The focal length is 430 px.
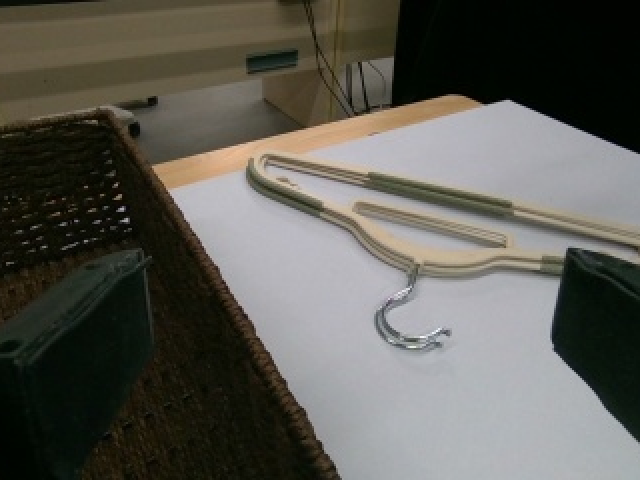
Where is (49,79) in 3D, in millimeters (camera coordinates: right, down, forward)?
(-780, -464, 1207)

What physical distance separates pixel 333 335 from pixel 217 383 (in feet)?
0.302

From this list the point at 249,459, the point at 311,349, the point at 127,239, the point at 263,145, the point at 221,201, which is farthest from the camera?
the point at 263,145

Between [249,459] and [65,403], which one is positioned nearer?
[65,403]

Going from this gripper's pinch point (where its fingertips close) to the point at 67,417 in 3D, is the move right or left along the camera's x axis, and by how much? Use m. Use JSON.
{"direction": "left", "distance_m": 0.043}

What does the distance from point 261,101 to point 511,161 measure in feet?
5.995

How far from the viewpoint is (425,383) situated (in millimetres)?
290

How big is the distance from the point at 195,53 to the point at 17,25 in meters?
0.493

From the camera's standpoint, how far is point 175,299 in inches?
11.95

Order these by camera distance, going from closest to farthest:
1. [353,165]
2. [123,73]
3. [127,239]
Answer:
[127,239] < [353,165] < [123,73]

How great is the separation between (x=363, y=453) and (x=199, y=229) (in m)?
0.247

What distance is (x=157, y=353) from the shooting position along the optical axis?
289 millimetres

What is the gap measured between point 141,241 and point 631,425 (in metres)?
0.354

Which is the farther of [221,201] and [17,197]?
[221,201]

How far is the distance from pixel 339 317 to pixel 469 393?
4.05 inches

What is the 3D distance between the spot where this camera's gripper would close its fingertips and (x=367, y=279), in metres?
0.256

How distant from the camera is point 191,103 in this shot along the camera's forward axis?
2.109 metres

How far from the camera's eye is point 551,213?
1.437ft

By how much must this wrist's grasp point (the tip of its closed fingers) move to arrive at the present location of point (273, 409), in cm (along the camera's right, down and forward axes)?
(-2.3, 5.3, 3.7)

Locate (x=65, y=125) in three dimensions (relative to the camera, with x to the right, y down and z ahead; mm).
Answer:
(-185, -84, 306)

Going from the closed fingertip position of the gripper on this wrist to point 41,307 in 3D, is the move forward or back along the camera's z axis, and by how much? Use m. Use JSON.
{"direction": "back", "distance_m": 0.048}

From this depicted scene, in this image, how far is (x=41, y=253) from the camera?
0.343 metres

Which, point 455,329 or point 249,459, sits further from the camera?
point 455,329

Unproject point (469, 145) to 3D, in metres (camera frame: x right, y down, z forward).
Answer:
(0.197, -0.126, 0.579)

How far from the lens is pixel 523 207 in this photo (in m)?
0.441

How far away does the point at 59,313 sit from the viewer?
0.061 metres

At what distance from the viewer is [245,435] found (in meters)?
0.235
